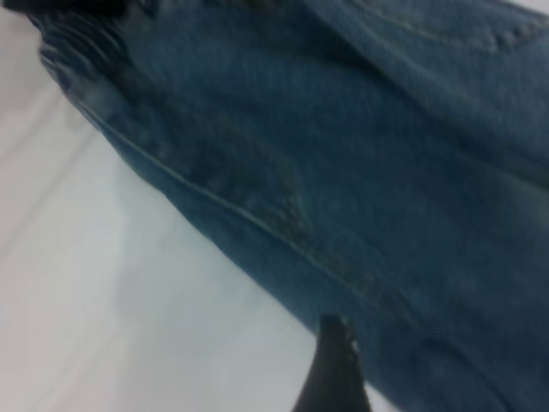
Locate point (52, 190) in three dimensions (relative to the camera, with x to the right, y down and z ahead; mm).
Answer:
(-134, -13, 325)

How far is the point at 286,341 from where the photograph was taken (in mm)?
266

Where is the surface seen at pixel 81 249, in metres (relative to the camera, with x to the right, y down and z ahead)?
(-0.111, 0.023, 0.310)

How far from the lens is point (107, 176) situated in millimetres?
317

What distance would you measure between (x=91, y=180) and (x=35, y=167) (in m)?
0.042

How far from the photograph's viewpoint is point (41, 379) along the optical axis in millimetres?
296

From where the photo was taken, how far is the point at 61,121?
1.101ft

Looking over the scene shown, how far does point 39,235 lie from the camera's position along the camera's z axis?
0.320 meters

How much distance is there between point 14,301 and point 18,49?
172mm

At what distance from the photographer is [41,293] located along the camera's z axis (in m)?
0.310

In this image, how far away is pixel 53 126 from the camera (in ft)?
1.103

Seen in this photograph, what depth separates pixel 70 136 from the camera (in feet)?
1.087

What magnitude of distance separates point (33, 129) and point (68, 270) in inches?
3.92

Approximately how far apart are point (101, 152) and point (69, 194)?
0.032 m

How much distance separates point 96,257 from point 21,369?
7.6 cm

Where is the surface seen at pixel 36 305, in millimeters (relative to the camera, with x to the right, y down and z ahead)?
(-137, 56, 309)

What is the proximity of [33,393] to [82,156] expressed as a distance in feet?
0.460

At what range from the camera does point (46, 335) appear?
0.302 m
